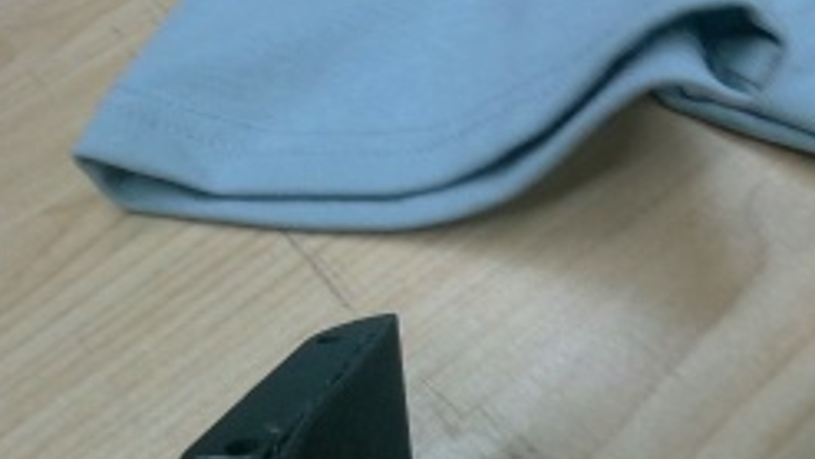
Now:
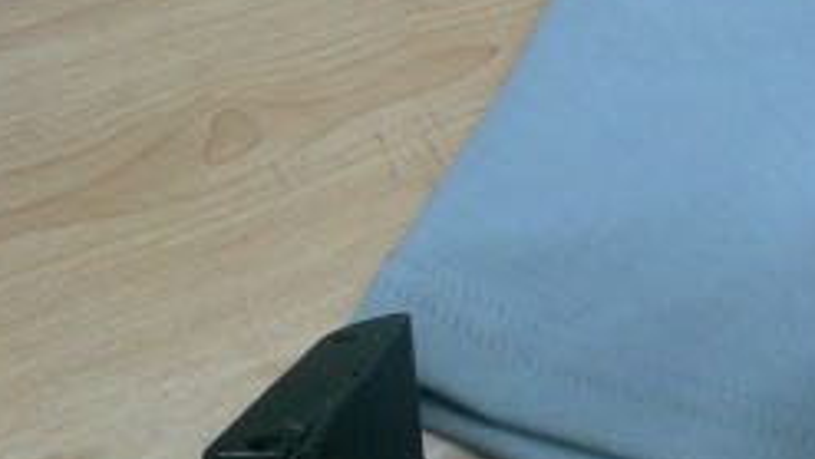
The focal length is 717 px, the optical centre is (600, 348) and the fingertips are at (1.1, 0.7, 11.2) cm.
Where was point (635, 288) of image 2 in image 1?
[329, 81]
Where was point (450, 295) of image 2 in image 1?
[168, 110]
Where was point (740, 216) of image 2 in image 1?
[421, 11]
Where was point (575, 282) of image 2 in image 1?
[275, 86]
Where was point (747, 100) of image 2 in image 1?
out of view
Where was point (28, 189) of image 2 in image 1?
out of view
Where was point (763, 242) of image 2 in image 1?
[434, 29]
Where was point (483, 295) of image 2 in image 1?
[197, 107]
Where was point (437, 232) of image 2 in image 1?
[150, 64]
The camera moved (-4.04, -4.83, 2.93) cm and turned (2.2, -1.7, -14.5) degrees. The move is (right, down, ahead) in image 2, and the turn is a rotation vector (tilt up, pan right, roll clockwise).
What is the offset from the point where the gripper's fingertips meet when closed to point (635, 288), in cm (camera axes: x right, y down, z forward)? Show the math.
Same point in image 1: (329, 81)
Lens distortion: small
Corrected for the turn = (329, 81) rotated by (-2.2, 1.7, 14.5) degrees = (427, 59)
Parallax in y = 59 - 288 = -229 px
Pixels from centre = 59 - 348 = -289 px
Depth = (focal length · move down - pixels from centre · move ahead) / parallax = (717 · (-4.83) - (-289) · 2.93) / (-229) = (-3463.11 - (-846.77)) / (-229) = -2616.34 / (-229) = 11.4 cm
Right of the camera = (x - centre x) · depth / focal length = (635 - 600) · 11.4 / 717 = 0.6 cm
Down from the camera = (y - centre y) · depth / focal length = (288 - 348) · 11.4 / 717 = -1.0 cm
Offset = (right, down, depth) - fingertips = (0.6, -1.0, 11.4) - (1.1, 0.7, 11.2) = (-0.5, -1.7, 0.2) cm
Would closing now pinch that exact spot? maybe
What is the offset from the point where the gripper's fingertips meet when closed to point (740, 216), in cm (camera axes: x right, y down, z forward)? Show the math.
Same point in image 1: (421, 11)
Lens distortion: small
Corrected for the turn = (421, 11) rotated by (-2.2, 1.7, 14.5) degrees = (531, 15)
Parallax in x = 531 - 740 = -209 px
Pixels from centre = 531 - 600 = -69 px
Depth = (focal length · move right - pixels from centre · move ahead) / parallax = (717 · (-4.04) - (-69) · 2.93) / (-209) = (-2896.68 - (-202.17)) / (-209) = -2694.51 / (-209) = 12.9 cm
Right of the camera = (x - centre x) · depth / focal length = (740 - 600) · 12.9 / 717 = 2.5 cm
Down from the camera = (y - centre y) · depth / focal length = (216 - 348) · 12.9 / 717 = -2.4 cm
Offset = (right, down, depth) - fingertips = (2.5, -2.4, 12.9) - (1.1, 0.7, 11.2) = (1.4, -3.1, 1.7) cm
Would closing now pinch that exact spot? no
